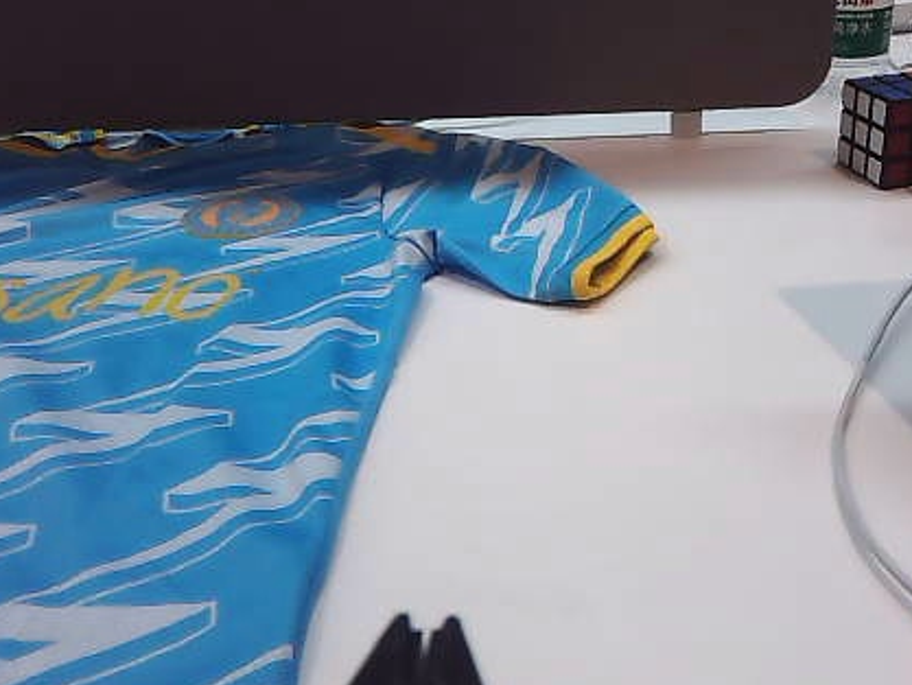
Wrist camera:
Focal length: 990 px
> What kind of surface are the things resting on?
A white tabletop
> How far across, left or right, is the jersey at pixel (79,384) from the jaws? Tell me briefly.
8.1 in to the left, approximately.
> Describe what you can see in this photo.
A blue short-sleeved jersey with white jagged patterns and yellow trim lies flat on a white surface, partly cut off at the left. A dark panel runs across the top, with a puzzle cube and part of a green-labelled bottle at the upper right and a pale cable at the right edge. The dark tips of a gripper show at the bottom.
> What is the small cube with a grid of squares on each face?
A Rubik's cube
